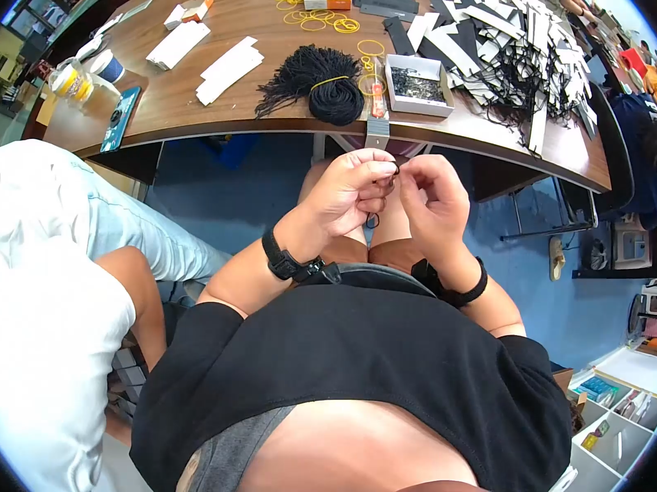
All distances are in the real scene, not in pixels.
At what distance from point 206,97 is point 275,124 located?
0.14m

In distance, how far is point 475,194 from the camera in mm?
1076

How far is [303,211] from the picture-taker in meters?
0.28

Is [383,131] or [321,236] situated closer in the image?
[321,236]

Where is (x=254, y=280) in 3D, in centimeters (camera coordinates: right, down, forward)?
(-9.3, 4.4, 30.8)

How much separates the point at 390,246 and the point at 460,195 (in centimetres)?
26.2

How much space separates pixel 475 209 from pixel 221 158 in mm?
1258

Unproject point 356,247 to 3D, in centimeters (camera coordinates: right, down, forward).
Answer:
(5.8, 0.3, 53.2)

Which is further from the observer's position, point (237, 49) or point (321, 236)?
point (237, 49)

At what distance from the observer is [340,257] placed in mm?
507

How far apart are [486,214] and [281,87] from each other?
1.16 metres

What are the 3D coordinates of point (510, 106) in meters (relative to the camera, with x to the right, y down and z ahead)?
(0.338, -0.253, 0.324)

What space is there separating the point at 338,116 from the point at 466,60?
0.27 meters

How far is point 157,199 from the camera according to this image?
1.15 metres

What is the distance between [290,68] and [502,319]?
489 millimetres

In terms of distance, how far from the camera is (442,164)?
8.21 inches

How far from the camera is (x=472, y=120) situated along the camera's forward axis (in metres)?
0.34

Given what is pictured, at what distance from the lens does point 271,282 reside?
0.31m

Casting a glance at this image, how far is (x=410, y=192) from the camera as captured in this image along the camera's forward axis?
0.776ft

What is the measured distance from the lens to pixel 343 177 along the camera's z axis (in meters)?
0.24
